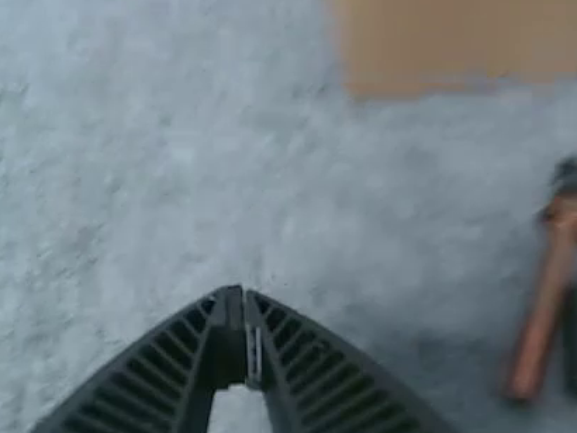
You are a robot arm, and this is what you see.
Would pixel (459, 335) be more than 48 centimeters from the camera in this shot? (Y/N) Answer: N.
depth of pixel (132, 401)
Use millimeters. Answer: About 97 millimeters.
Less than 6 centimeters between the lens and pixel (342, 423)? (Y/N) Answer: N.
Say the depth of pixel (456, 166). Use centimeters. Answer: It's 25.0 centimeters away.
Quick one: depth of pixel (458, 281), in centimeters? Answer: I'd say 22.3 centimeters.
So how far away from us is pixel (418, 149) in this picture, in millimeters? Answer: It's 256 millimeters away.
